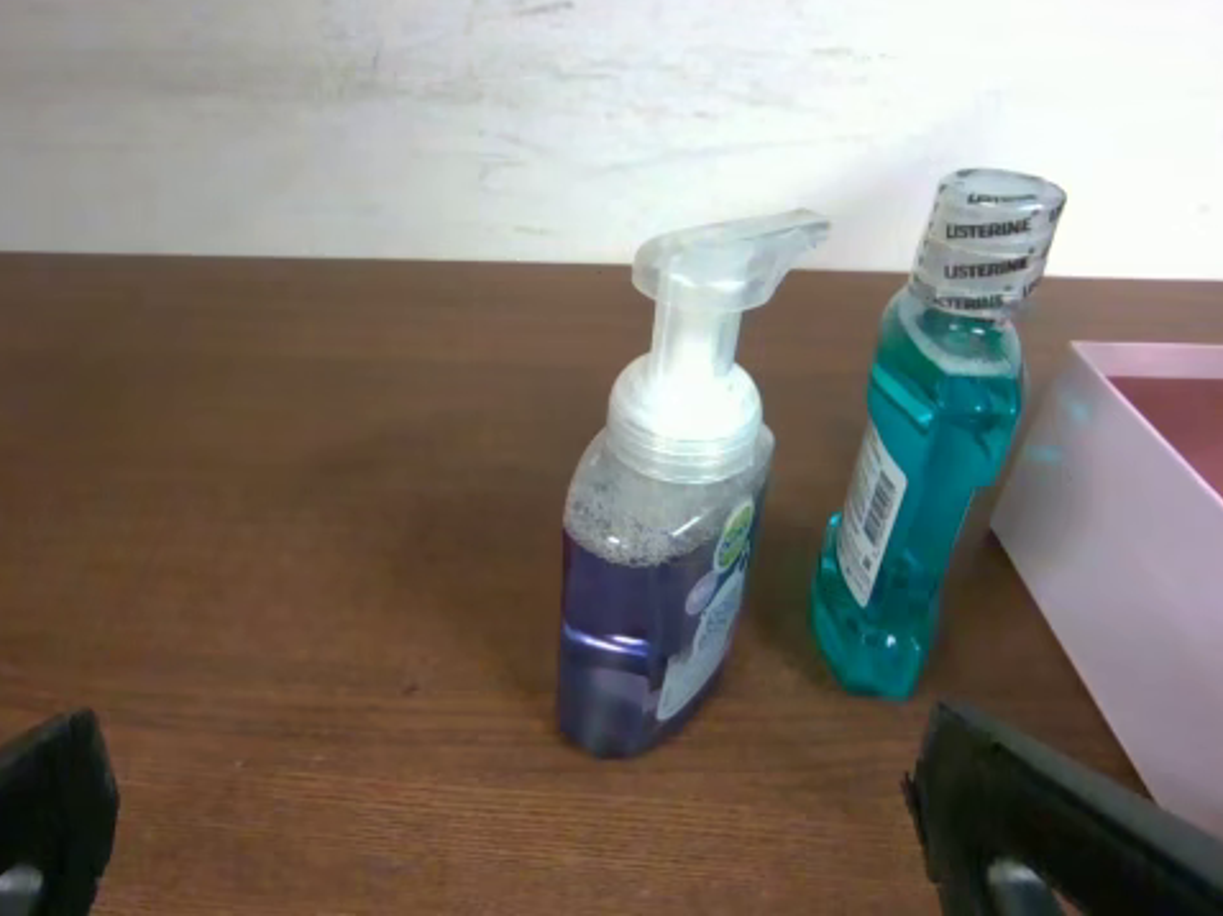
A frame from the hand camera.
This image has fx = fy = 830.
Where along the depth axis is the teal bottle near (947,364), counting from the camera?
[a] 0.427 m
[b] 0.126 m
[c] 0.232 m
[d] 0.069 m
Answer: [c]
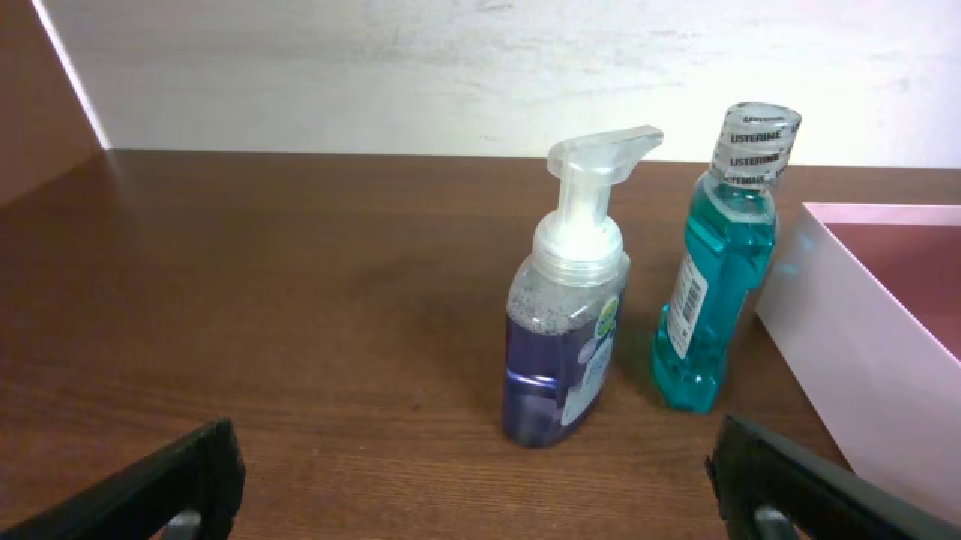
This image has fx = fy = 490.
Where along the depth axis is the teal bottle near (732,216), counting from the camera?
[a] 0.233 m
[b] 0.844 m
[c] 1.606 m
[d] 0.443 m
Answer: [a]
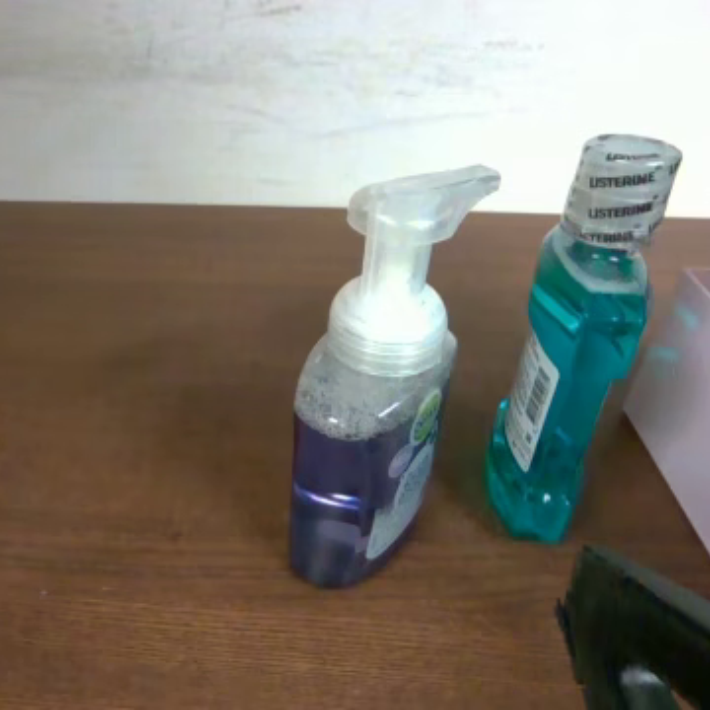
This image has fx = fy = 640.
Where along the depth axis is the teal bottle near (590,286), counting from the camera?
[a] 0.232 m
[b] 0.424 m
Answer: [a]
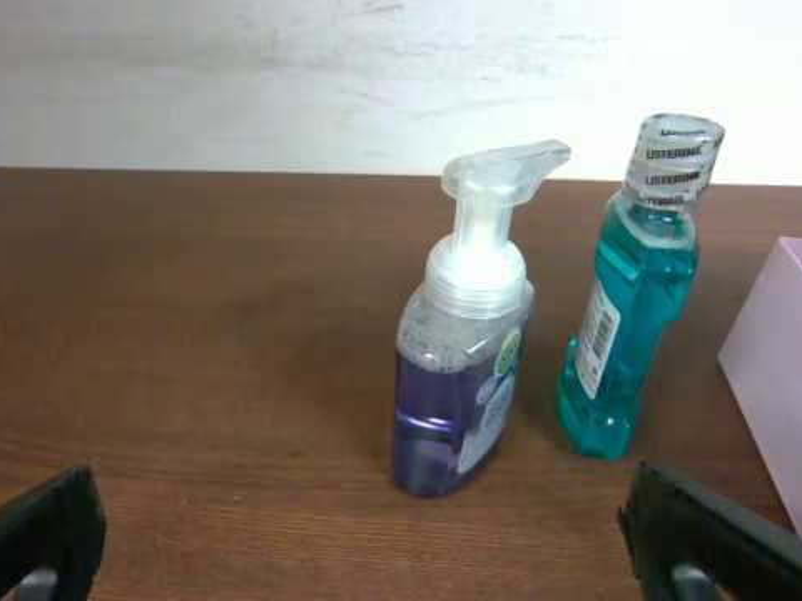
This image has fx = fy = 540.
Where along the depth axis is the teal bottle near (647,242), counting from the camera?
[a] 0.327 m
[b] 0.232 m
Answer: [b]
